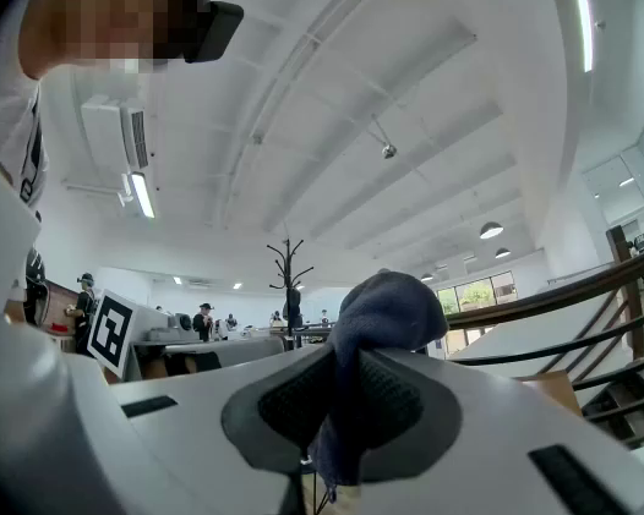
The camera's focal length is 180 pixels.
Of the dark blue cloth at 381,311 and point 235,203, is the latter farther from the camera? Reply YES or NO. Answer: YES.
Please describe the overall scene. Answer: In the foreground, a gripper with dark jaws holds a dark blue item, and part of a person is visible at the upper left. Beyond it is a bright, spacious room with several people, a dark coat stand and a black-and-white square marker. A curved railing runs along the right side, with windows in the background.
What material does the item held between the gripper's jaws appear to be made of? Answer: It appears to be made of a soft fabric.
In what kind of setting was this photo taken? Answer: It was taken indoors, in a large room with white walls and a high white ceiling.
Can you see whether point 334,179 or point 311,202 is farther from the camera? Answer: Point 311,202.
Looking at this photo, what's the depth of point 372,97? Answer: ~7.7 feet.
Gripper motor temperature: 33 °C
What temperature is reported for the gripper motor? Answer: 33 °C
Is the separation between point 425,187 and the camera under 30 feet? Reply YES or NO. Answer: YES.
